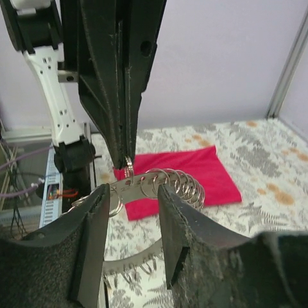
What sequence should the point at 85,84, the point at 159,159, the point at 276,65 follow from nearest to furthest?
the point at 85,84 → the point at 159,159 → the point at 276,65

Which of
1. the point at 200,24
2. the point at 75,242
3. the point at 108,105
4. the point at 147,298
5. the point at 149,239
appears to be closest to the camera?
the point at 75,242

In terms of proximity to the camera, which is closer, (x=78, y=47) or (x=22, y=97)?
(x=78, y=47)

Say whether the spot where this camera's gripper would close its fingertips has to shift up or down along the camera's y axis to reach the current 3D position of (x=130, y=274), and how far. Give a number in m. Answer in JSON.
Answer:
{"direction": "down", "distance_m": 0.209}

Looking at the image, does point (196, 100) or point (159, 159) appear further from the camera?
point (196, 100)

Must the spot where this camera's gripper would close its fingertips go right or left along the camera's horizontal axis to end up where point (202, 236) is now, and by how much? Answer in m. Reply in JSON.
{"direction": "right", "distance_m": 0.025}

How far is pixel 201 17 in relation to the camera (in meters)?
0.763

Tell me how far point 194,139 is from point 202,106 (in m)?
0.180

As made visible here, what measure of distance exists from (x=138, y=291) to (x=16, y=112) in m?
0.667

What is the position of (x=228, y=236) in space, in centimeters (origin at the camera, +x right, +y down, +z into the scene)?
(2.1, 2.4, 7.3)

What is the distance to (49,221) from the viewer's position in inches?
21.61

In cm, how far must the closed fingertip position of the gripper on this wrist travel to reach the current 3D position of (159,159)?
57.4

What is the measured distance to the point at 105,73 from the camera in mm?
161

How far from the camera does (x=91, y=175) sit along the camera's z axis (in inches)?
26.52

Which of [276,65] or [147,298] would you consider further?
[276,65]

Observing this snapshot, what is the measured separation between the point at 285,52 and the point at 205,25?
1.084 ft

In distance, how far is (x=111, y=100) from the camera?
0.543 feet

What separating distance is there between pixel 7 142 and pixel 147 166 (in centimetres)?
46.9

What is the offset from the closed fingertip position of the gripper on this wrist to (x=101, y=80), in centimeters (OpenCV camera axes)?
(-2.3, -6.8, 1.3)

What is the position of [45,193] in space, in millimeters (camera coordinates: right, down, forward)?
(-273, 100, 614)

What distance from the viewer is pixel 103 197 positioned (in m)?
0.118

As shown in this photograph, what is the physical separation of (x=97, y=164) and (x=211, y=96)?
501mm

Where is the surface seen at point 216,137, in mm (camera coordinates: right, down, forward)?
(207, -57, 863)

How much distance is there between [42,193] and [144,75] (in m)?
0.546

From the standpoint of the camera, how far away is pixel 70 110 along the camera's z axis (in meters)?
0.521

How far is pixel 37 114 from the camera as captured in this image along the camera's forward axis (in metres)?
0.816

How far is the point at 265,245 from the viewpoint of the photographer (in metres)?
0.034
